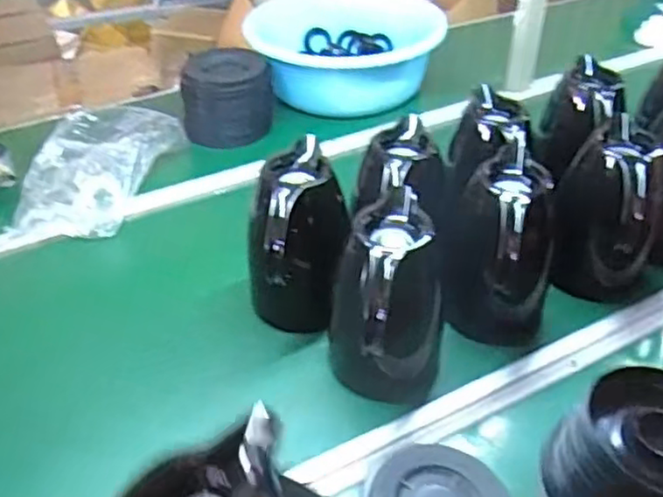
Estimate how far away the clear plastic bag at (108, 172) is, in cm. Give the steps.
Edges: (7, 235), (181, 122)
Actual span ≈ 32.6 cm
Apparent span = √((181 − 7)² + (235 − 122)²) = 207 px
Focal length ≈ 670 px
Depth = focal length × actual span / apparent span = 670 × 32.6 / 207 = 105.5 cm
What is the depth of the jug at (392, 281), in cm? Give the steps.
Edges: (400, 185), (380, 401)
Actual span ≈ 23.0 cm
Apparent span = √((400 − 380)² + (401 − 185)²) = 217 px
Depth = focal length × actual span / apparent span = 670 × 23.0 / 217 = 71.0 cm
